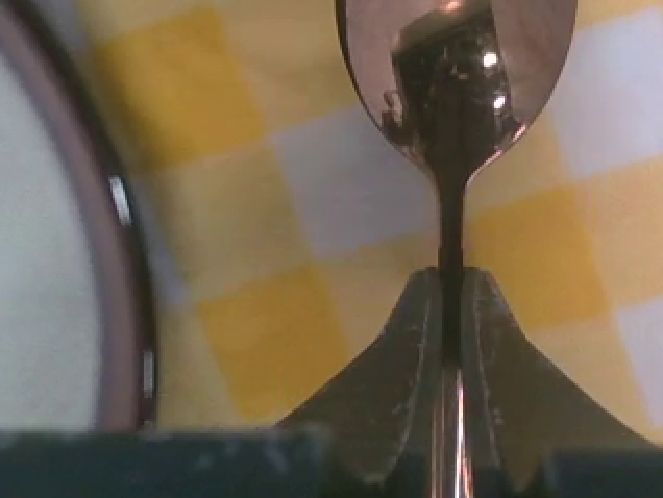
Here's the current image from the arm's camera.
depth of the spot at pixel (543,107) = 5.3 in
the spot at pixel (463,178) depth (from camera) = 5.4 in
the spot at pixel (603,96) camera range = 5.4 in
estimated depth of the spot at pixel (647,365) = 5.8 in
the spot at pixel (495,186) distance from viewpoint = 5.7 in
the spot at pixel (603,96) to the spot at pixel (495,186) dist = 1.0 in
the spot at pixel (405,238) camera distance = 6.0 in
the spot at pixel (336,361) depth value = 6.3 in
